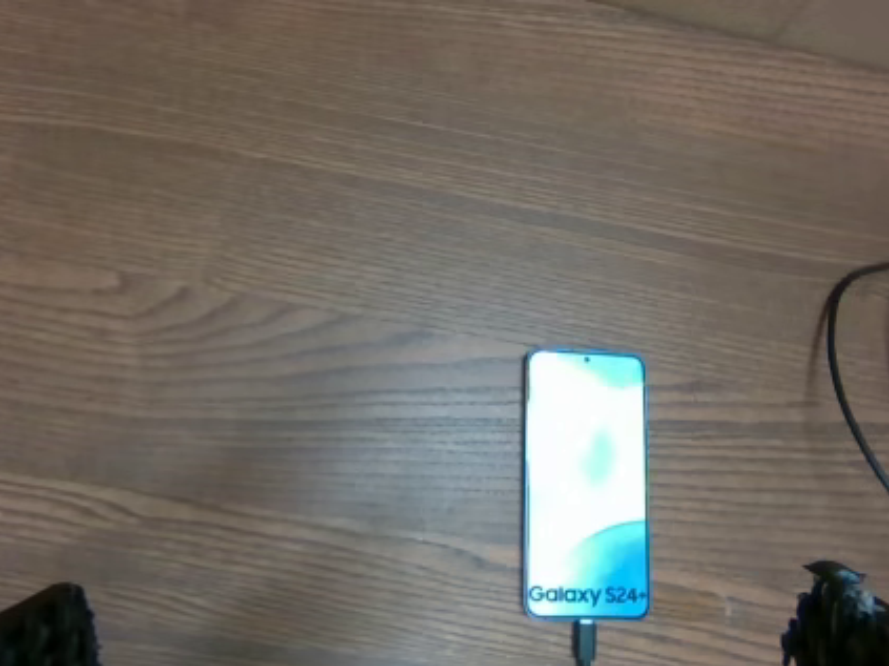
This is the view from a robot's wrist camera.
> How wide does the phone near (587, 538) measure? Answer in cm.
7.4 cm.
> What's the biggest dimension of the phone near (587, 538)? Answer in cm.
15.6 cm.
